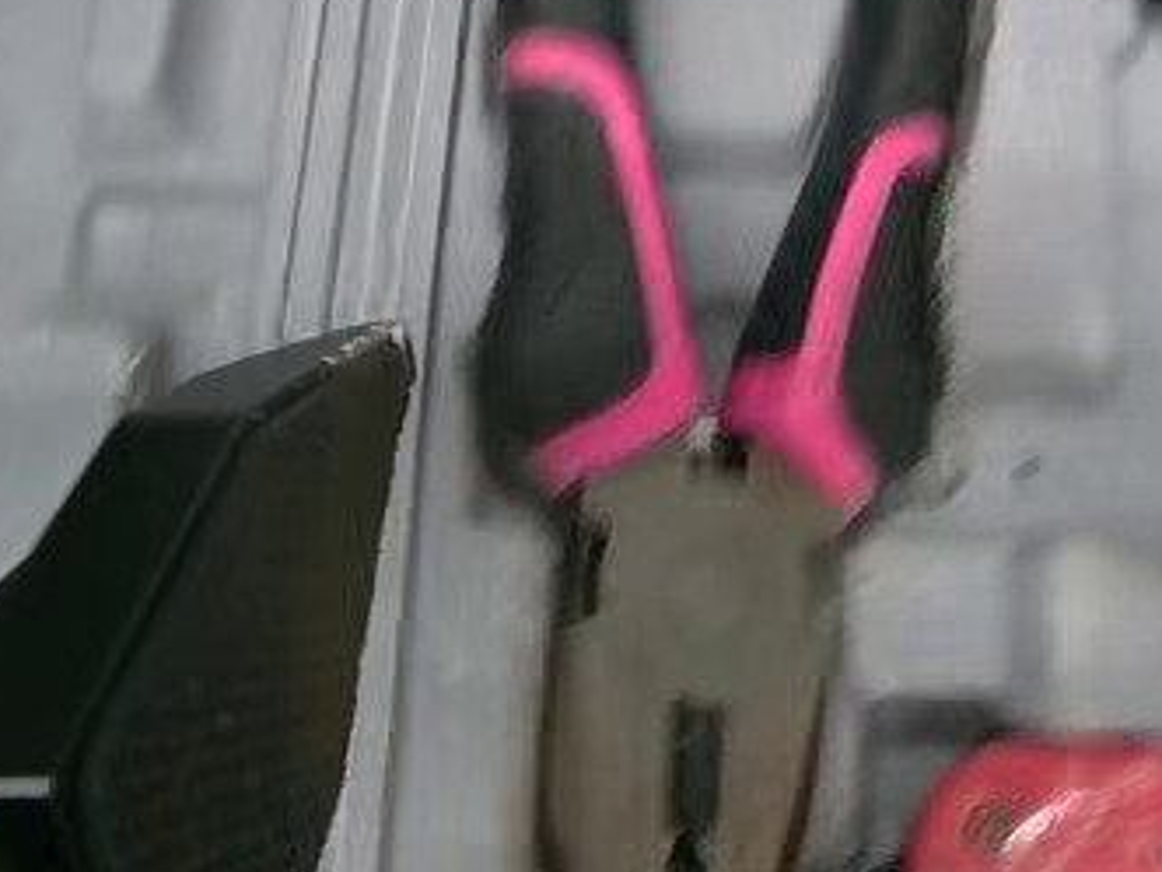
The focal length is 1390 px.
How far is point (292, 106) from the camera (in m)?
0.171
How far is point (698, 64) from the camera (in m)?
0.181
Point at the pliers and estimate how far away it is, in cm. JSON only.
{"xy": [698, 569], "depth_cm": 14.4}
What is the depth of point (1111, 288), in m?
0.163
